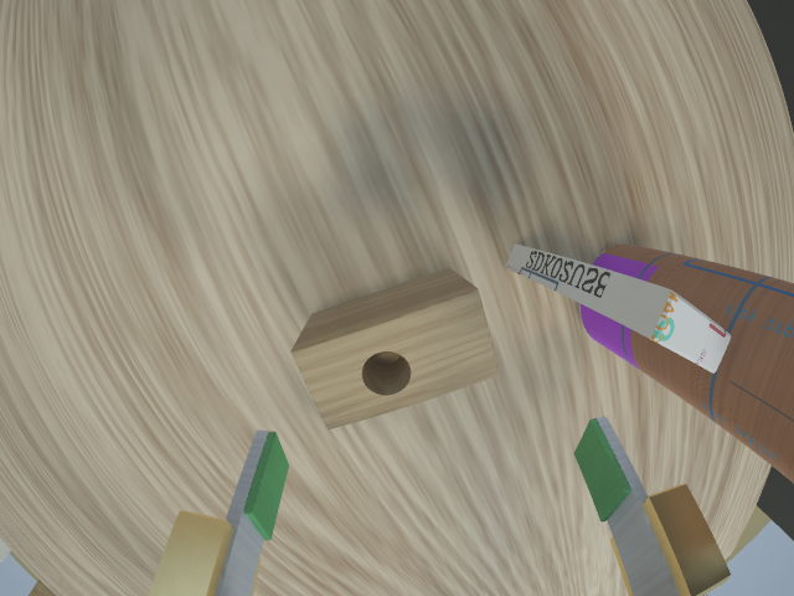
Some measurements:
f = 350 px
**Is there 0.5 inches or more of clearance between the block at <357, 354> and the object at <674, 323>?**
yep

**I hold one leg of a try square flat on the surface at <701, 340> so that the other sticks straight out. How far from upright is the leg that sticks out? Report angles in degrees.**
about 0°

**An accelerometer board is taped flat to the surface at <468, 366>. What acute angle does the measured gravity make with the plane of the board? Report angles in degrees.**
about 90°

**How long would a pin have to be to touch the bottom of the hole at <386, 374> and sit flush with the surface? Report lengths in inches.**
about 1.0 inches

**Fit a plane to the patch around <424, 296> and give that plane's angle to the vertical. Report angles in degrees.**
about 0°

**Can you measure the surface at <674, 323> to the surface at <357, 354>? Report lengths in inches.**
about 3.5 inches

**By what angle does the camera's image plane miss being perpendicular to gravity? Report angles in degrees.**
about 14°

